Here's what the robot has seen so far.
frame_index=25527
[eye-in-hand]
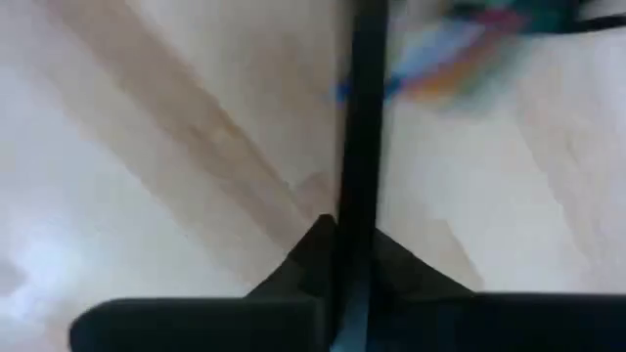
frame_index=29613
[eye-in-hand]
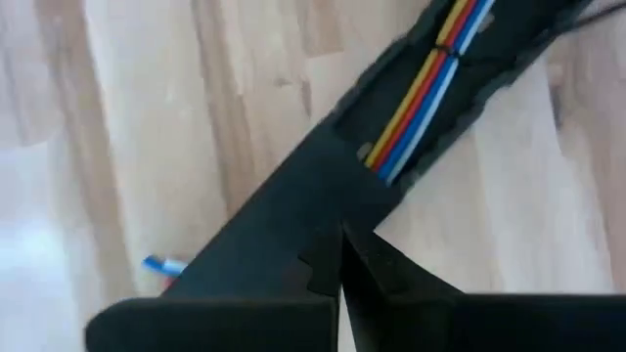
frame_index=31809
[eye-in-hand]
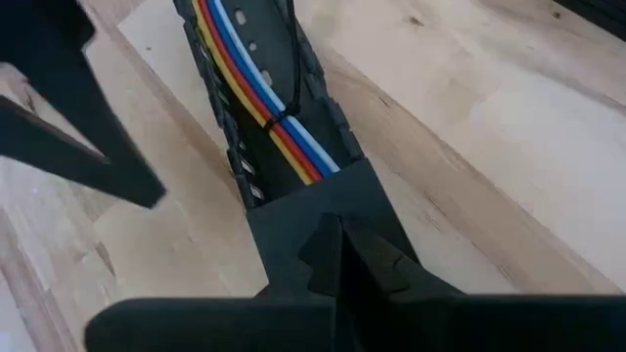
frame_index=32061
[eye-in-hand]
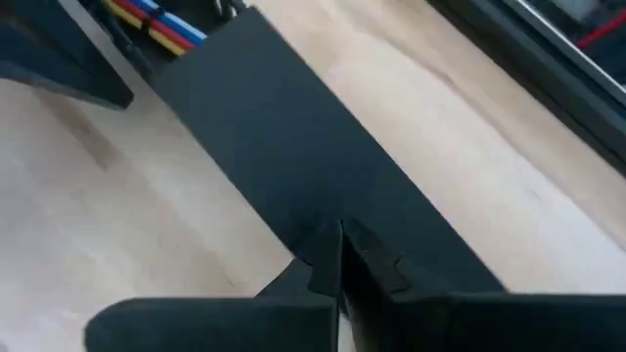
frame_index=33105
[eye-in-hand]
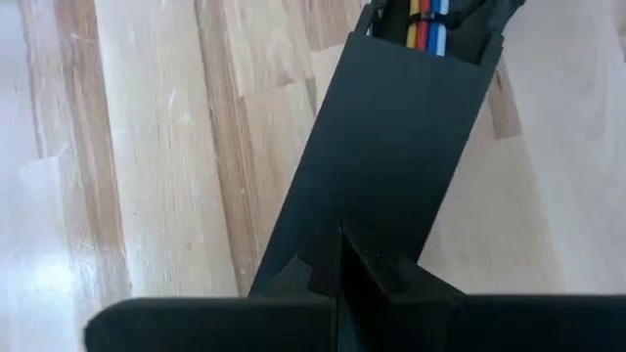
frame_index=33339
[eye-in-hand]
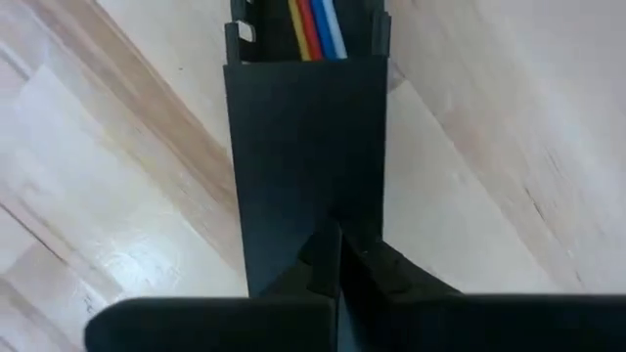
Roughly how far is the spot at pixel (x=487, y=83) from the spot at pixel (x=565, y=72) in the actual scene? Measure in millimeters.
Just about 29 mm.
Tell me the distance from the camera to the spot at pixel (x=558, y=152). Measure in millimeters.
Close to 128 mm.
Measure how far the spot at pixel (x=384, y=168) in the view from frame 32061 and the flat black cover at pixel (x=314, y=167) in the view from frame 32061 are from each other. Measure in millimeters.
roughly 25 mm
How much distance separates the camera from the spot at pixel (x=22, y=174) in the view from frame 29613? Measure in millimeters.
It's about 209 mm away.
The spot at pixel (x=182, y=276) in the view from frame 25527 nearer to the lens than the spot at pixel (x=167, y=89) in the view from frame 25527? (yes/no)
No
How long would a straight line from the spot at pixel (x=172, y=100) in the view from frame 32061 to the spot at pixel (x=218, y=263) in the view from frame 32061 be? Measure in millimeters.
Looks like 83 mm.
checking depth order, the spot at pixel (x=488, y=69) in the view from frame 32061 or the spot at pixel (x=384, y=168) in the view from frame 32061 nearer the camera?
The spot at pixel (x=384, y=168) in the view from frame 32061 is the nearer one.
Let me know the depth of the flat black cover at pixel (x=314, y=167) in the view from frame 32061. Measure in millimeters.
I'd say 109 mm.
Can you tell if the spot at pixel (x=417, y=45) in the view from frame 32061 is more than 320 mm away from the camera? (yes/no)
No
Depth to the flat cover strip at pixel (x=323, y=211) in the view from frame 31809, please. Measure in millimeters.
The flat cover strip at pixel (x=323, y=211) in the view from frame 31809 sits about 106 mm away.
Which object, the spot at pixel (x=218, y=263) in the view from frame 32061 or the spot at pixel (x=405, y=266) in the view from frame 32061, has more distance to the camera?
It would be the spot at pixel (x=218, y=263) in the view from frame 32061.
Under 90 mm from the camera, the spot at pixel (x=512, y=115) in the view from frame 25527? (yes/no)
No
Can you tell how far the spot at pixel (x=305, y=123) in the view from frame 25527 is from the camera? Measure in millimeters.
Around 125 mm.
